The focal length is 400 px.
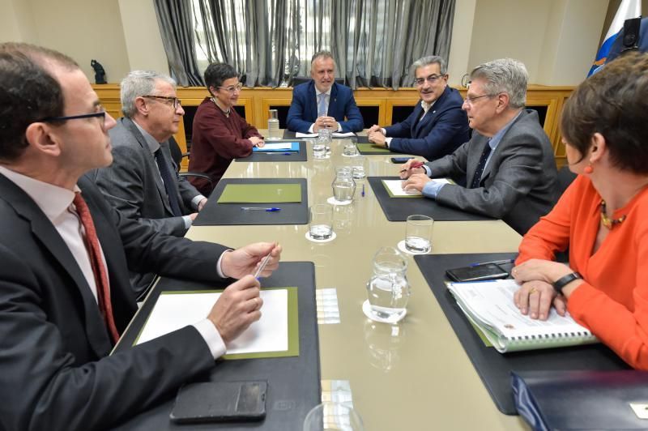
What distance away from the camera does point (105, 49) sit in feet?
15.1

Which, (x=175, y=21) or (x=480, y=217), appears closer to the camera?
(x=480, y=217)

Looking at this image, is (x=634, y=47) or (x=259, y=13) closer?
(x=634, y=47)

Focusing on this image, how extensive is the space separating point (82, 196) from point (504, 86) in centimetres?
177

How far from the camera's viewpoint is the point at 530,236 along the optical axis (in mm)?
1314

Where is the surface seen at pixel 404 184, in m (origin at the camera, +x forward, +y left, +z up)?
(1.90, -0.39, 0.15)

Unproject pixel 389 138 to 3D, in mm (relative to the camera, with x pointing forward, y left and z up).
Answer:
(2918, -479, 562)

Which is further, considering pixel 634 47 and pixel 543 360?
pixel 634 47

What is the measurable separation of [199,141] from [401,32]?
9.48ft

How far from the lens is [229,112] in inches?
122

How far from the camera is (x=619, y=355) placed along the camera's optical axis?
0.84m

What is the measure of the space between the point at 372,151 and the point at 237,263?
1.92m

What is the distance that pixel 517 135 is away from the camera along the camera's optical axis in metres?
1.73

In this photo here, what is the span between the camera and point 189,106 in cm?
466

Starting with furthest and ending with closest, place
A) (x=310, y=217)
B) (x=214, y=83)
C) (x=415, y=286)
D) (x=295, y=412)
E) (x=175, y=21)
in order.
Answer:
(x=175, y=21) → (x=214, y=83) → (x=310, y=217) → (x=415, y=286) → (x=295, y=412)

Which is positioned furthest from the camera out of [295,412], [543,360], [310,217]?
[310,217]

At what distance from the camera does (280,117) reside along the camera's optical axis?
4656 millimetres

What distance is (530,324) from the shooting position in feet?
2.97

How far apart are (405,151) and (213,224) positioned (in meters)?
1.69

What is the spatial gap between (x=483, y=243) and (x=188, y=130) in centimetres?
437

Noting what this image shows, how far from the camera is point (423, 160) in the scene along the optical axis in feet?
8.55

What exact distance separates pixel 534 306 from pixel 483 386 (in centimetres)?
27

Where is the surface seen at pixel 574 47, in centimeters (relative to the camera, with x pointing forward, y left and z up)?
(468, -296, 198)
